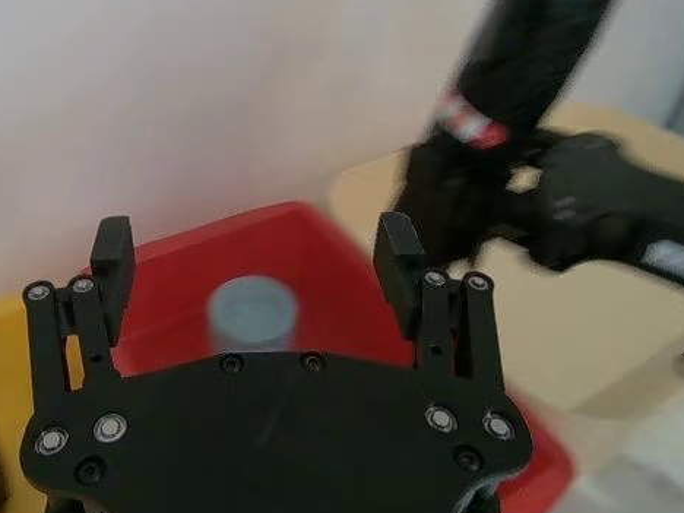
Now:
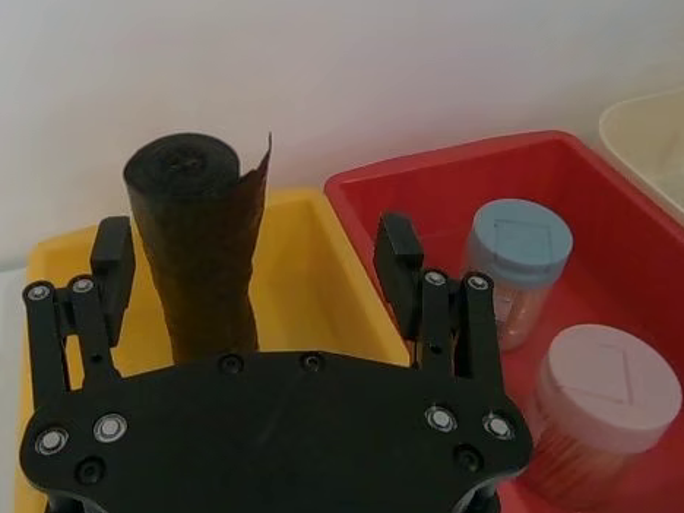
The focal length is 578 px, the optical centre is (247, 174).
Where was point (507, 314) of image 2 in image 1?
hidden
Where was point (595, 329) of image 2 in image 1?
hidden
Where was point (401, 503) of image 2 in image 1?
on the gripper
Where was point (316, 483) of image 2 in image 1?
on the gripper
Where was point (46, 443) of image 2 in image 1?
on the gripper
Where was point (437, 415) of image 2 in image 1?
on the gripper
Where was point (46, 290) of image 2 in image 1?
on the gripper
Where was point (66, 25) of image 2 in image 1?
out of view
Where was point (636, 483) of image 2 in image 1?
out of view
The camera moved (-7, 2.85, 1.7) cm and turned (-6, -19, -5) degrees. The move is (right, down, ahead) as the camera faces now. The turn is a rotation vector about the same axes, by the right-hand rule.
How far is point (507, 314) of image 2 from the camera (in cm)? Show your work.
In image 1: hidden, so can't triangulate
Estimated depth: about 32.7 cm
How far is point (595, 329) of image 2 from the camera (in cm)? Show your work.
In image 1: hidden, so can't triangulate
Estimated depth: about 25.8 cm
